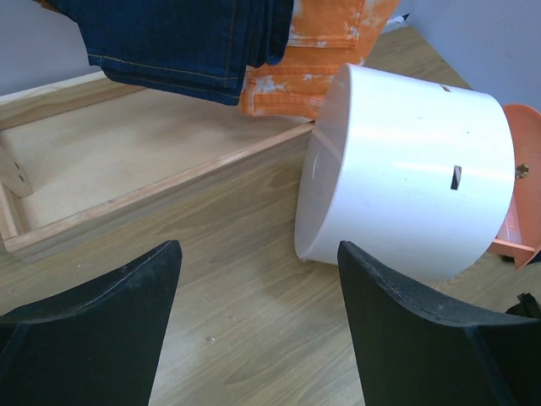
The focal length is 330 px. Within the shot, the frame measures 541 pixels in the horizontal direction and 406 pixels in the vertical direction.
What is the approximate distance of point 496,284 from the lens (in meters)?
0.541

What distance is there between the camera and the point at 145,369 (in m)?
0.109

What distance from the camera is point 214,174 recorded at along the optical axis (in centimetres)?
49.6

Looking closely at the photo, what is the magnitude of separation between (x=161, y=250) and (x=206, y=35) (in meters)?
0.267

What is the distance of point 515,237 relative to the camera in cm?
34.5

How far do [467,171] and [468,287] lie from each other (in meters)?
0.309

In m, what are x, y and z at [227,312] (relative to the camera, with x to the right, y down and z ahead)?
(-0.061, 0.143, 0.448)

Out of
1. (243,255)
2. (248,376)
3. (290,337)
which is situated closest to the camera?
(248,376)

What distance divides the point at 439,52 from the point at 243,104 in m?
0.600

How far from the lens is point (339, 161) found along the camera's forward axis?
307 millimetres

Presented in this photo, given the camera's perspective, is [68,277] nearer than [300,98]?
Yes

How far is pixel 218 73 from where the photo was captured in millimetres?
360

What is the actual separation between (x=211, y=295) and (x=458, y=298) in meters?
0.383

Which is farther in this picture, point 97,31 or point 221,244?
point 221,244

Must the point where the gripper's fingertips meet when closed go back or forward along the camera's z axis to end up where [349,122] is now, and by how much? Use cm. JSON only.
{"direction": "forward", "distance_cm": 15.3}

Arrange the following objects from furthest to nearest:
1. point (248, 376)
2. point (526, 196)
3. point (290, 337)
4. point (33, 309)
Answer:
point (290, 337)
point (248, 376)
point (526, 196)
point (33, 309)

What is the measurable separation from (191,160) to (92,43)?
8.83 inches

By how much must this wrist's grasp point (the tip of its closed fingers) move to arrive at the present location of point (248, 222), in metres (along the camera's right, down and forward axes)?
(-0.030, 0.004, 0.361)

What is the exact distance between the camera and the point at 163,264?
126 mm

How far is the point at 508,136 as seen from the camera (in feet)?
1.051

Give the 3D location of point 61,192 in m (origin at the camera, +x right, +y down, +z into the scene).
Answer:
(-0.306, -0.021, 0.474)

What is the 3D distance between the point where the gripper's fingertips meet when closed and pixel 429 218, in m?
0.223

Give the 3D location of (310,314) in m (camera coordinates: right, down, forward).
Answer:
(0.054, 0.151, 0.467)

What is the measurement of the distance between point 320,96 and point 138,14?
281 mm

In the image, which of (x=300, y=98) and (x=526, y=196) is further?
(x=300, y=98)

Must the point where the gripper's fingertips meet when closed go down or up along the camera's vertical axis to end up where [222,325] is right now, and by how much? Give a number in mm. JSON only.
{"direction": "down", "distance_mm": 139}

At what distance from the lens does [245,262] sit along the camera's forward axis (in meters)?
0.482
